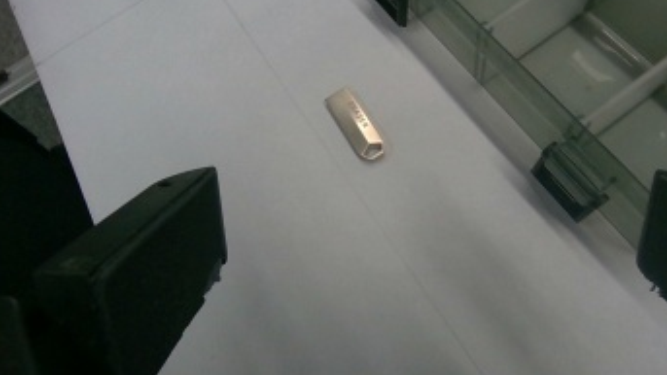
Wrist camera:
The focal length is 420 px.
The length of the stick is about 3.7 cm.
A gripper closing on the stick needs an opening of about 1.4 cm.
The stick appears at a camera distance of 18.7 cm.
